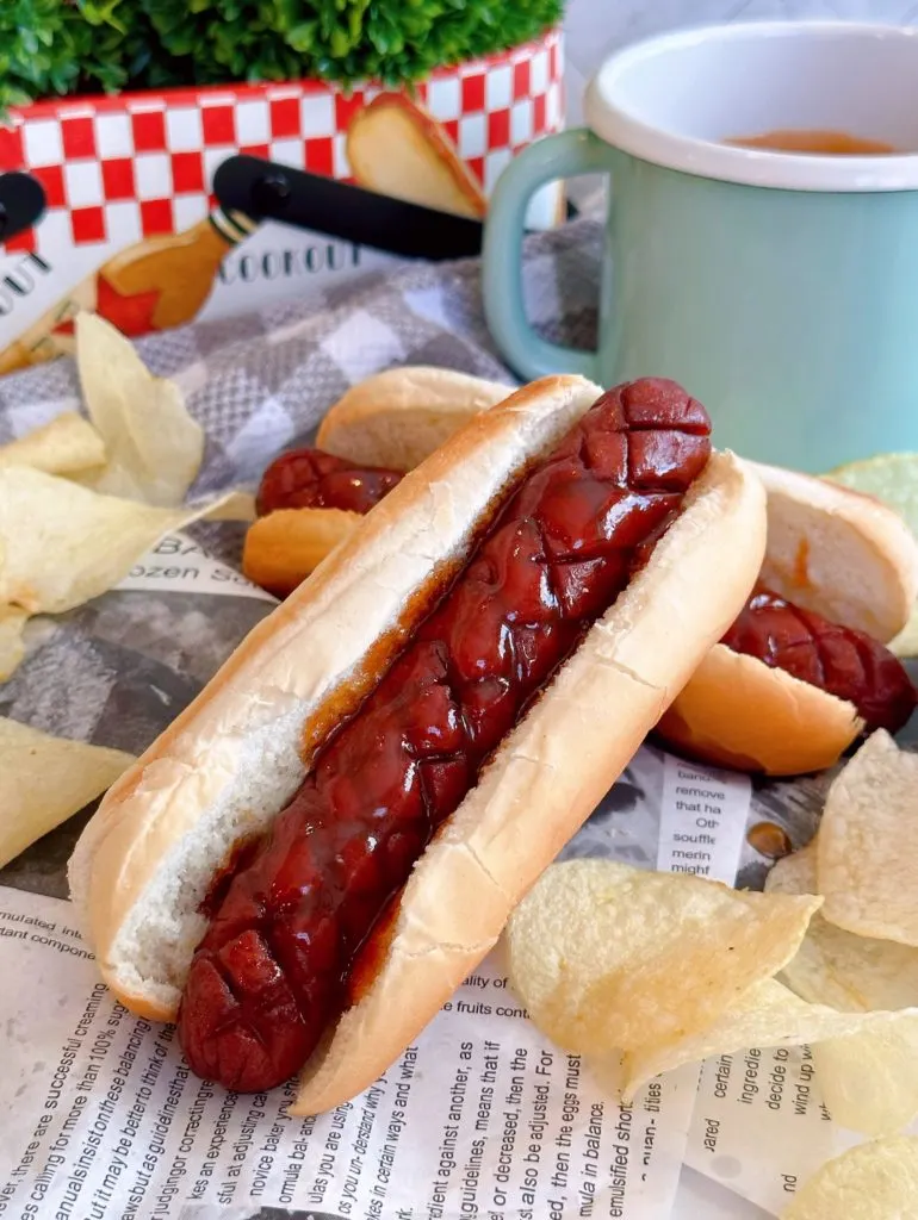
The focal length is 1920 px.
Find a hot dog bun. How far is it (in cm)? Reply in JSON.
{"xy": [333, 676], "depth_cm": 30.4}
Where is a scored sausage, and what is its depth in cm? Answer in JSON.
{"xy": [427, 735], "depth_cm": 29.9}
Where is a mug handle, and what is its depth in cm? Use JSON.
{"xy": [510, 253], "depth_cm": 46.6}
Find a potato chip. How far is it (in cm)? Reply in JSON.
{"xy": [644, 951], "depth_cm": 31.4}
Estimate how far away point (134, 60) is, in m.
0.47
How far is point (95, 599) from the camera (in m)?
0.40
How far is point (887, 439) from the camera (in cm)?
42.2
